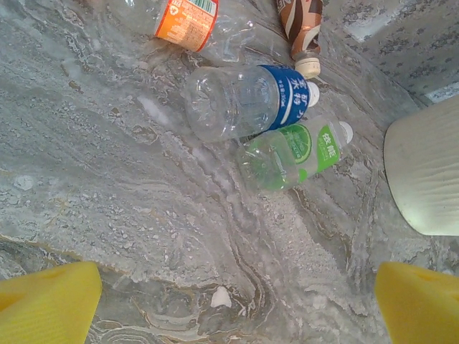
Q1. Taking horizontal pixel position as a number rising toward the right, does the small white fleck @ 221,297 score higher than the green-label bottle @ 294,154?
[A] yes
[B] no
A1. B

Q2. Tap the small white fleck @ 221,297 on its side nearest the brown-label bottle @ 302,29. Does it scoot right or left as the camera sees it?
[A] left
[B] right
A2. A

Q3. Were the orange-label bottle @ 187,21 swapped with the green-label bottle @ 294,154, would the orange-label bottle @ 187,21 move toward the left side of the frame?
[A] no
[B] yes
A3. A

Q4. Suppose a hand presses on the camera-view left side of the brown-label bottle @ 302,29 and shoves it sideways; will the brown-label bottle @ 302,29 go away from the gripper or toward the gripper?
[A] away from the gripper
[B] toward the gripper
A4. A

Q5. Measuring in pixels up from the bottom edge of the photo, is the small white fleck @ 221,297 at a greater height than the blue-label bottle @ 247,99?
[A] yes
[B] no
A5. B

